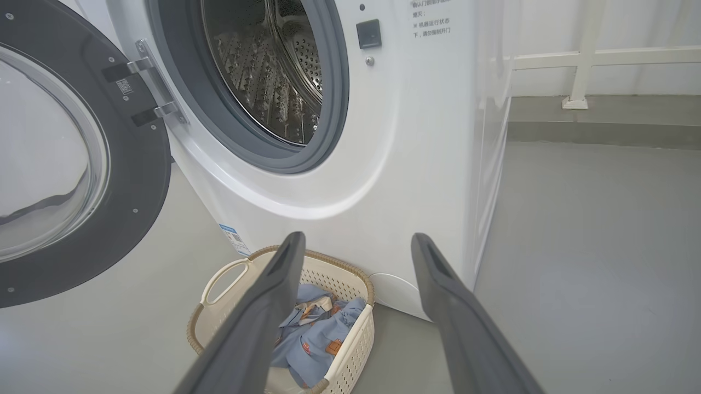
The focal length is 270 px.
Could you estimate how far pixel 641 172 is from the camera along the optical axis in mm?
684

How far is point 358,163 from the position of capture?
353 mm

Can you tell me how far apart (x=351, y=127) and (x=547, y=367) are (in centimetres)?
46.7

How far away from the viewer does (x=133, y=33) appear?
1.365 feet

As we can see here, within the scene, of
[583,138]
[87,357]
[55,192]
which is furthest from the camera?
[583,138]

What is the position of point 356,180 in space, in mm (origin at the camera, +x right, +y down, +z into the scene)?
(10, -53, 370)

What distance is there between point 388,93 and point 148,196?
1.528 feet

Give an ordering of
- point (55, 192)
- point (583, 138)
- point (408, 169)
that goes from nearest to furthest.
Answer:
point (408, 169) → point (55, 192) → point (583, 138)

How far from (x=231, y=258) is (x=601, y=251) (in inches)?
35.62

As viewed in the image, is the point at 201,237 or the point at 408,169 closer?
the point at 408,169

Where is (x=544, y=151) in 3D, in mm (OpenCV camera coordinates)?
(634, -218, 856)

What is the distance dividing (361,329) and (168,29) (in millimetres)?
523

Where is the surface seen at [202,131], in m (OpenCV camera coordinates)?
(-0.270, -0.162, 0.492)

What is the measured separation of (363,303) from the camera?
1.548 ft

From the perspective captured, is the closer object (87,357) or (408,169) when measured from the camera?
(408,169)

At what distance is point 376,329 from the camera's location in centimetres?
51.8

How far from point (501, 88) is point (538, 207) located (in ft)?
1.39

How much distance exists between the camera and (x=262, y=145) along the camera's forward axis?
0.48 metres

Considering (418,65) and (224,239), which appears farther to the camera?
(224,239)

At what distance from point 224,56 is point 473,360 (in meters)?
0.61

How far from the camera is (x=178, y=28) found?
1.313 feet

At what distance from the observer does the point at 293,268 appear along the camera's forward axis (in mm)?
91

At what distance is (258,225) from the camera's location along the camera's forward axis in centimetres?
57.2
